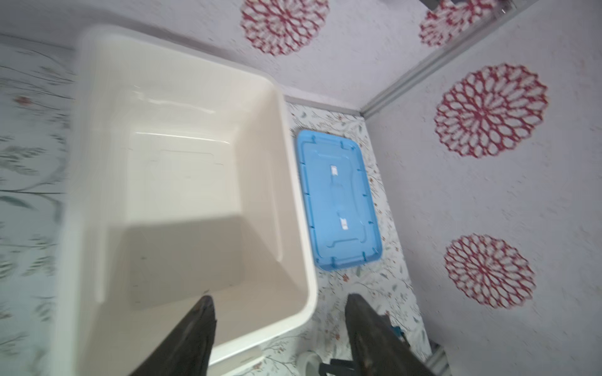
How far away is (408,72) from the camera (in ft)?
2.105

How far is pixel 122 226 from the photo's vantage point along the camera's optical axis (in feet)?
1.052

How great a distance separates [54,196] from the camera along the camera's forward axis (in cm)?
29.2

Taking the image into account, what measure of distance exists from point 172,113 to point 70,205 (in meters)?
0.226

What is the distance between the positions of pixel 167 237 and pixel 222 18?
0.378 m

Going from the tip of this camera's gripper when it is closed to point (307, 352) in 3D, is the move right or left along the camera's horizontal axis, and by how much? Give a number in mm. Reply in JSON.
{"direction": "right", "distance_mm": 47}

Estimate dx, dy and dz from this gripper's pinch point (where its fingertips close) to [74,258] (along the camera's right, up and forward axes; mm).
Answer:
(-167, -4, 75)

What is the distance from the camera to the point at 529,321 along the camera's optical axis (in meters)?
0.483

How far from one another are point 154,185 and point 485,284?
0.797 meters

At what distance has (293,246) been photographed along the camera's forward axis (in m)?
0.289

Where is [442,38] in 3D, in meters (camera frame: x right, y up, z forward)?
(0.413, 0.356, 0.543)

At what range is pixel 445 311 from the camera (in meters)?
0.616

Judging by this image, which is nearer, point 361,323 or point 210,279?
point 361,323

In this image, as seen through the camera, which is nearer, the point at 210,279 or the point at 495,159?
the point at 210,279

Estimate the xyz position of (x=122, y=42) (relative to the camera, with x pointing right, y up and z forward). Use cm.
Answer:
(-18.7, 15.7, 24.6)

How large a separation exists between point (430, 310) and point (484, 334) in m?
0.120

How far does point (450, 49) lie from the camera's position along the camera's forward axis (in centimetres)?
56.0

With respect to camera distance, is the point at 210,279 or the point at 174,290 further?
the point at 210,279

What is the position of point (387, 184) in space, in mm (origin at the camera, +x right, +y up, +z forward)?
(365, 7, 737)

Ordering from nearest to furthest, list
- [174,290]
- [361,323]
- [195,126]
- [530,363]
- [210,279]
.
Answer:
[361,323] → [174,290] → [210,279] → [195,126] → [530,363]

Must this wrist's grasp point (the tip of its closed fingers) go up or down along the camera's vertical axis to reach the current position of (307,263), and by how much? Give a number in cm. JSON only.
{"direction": "down", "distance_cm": 4.3}

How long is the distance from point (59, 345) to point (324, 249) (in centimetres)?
43.0

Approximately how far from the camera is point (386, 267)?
1.948 ft

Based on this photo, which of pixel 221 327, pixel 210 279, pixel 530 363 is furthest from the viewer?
pixel 530 363

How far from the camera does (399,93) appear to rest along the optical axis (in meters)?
0.681

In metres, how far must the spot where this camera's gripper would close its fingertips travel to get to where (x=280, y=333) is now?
0.172

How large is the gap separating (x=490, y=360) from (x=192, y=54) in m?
0.914
